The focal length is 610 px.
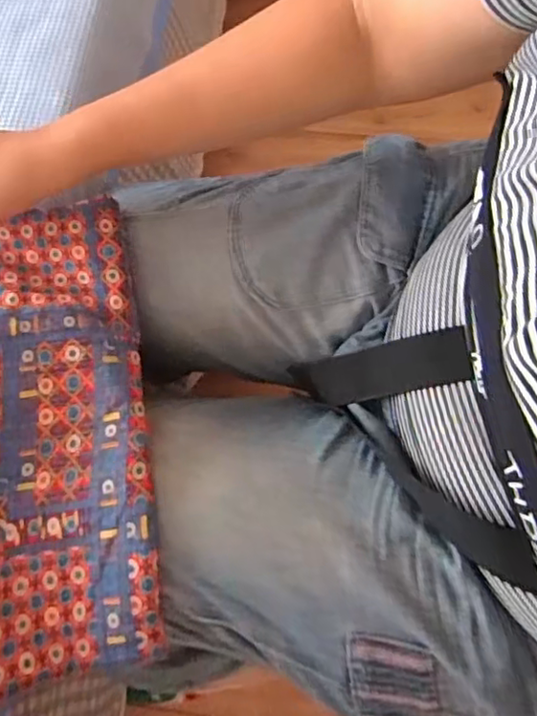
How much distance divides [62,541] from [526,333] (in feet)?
0.945

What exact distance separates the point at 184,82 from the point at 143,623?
32.3cm

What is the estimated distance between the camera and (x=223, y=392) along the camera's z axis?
564mm

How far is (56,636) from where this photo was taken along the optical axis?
0.399m

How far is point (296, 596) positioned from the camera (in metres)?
0.407

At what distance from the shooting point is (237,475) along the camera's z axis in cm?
41.6

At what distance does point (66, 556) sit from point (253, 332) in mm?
190

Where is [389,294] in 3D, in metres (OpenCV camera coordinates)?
(0.086, -0.052, 0.454)

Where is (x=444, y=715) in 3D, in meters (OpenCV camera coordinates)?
(0.095, 0.188, 0.418)

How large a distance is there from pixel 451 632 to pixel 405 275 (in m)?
0.211

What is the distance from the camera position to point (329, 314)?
458mm

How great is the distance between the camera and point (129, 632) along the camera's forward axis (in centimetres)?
39.3

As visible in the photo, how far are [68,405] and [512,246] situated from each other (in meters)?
0.281

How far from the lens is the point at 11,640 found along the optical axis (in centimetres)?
38.6

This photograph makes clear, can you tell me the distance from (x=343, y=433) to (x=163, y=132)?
0.774 feet

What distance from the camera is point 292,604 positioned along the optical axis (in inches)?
16.06

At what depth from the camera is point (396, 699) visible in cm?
41.4

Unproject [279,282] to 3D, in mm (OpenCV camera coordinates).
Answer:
(7, -59, 445)
